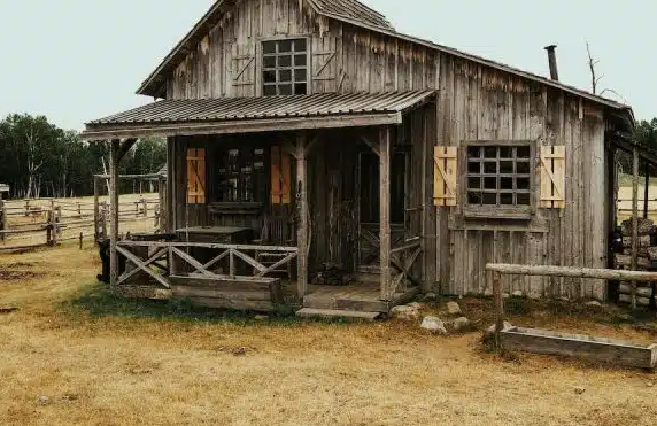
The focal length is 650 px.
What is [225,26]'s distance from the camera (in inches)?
590

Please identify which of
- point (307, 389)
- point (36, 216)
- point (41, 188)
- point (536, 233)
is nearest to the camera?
point (307, 389)

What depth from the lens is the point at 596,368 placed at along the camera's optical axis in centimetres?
843

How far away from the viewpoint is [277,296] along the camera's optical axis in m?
12.0

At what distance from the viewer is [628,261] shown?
1178 cm

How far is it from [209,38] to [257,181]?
3.65 metres

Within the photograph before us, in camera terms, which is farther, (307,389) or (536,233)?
(536,233)

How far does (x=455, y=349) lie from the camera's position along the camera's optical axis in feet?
31.7

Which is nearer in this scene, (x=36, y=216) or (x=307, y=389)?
(x=307, y=389)

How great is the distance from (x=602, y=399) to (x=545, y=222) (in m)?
5.37

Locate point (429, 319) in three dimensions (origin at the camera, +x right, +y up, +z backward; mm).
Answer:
(1683, -1778, -10811)

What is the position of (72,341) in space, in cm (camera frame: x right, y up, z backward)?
(-408, -205, -1072)

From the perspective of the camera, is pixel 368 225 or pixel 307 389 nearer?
pixel 307 389

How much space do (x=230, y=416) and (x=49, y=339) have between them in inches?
201

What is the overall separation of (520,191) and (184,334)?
6666 mm

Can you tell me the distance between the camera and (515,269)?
9.28 metres

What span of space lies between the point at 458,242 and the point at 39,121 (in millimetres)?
63581

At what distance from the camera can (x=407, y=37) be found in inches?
506

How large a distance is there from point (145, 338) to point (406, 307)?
4448 millimetres

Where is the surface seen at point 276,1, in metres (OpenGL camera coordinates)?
(-1.17, 4.76, -14.41)

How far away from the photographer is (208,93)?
50.3 feet

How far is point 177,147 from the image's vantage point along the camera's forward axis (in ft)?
50.5

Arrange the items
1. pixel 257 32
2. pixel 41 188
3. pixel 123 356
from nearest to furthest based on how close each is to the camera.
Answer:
1. pixel 123 356
2. pixel 257 32
3. pixel 41 188
